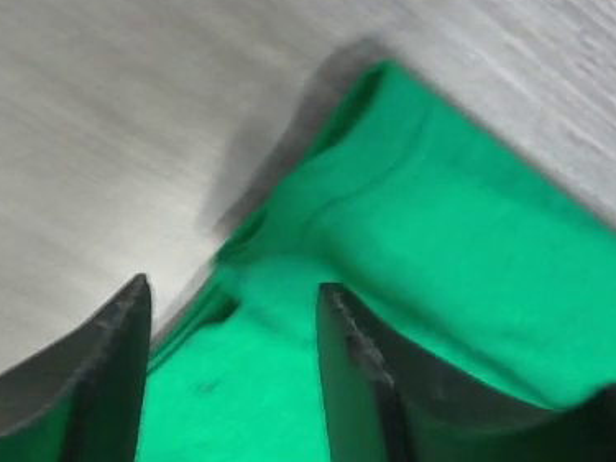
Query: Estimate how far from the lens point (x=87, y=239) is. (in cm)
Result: 18.1
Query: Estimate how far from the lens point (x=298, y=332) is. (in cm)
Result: 20.3
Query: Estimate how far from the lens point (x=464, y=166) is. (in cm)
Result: 18.3
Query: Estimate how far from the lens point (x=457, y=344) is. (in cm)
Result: 21.4
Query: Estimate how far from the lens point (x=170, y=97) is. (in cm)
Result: 16.3
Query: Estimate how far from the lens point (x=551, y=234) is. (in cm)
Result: 19.7
